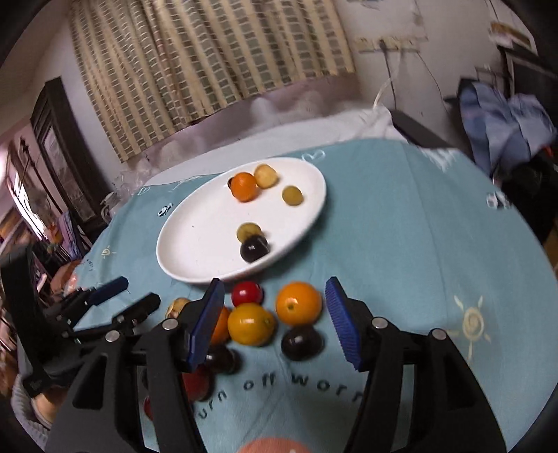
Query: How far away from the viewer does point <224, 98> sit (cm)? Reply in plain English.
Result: In this image, the depth of point <224, 98> is roughly 82.4 cm.
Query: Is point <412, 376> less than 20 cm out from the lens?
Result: yes
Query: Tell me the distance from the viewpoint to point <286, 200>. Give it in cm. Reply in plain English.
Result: Looking through the camera, point <286, 200> is about 28.7 cm away.
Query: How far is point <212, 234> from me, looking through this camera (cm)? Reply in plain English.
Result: The depth of point <212, 234> is 30.7 cm.
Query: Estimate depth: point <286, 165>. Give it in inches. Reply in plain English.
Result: From the viewpoint of this photo, point <286, 165> is 13.5 in away.
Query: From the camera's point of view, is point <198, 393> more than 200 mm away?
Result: no
